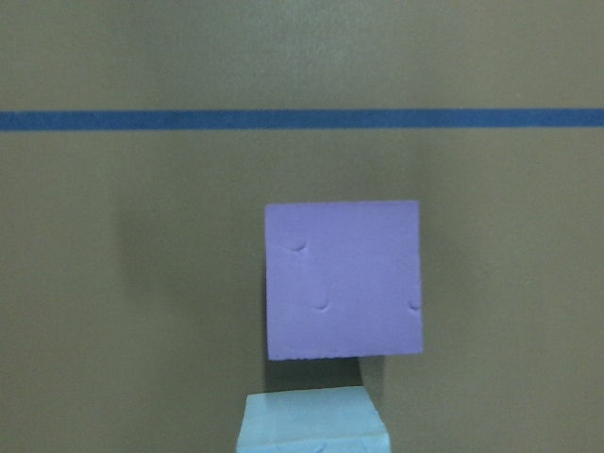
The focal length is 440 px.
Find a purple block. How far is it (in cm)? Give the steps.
Position in the image: (344, 278)
Opposite edges: (341, 202), (345, 356)
Span in the image = sqrt((345 - 341)**2 + (356 - 202)**2) = 154 px
Physical span ~ 6.0 cm
Depth = focal length * physical span / span in the image = 440 * 6.0 / 154 = 17.1 cm
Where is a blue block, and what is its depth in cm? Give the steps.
Position in the image: (319, 420)
Opposite edges: (243, 419), (379, 419)
Span in the image = 379 - 243 = 136 px
Physical span ~ 5.9 cm
Depth = focal length * physical span / span in the image = 440 * 5.9 / 136 = 19.1 cm
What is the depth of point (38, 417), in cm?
22.3
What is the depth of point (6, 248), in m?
0.222
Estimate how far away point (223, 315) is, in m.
0.226
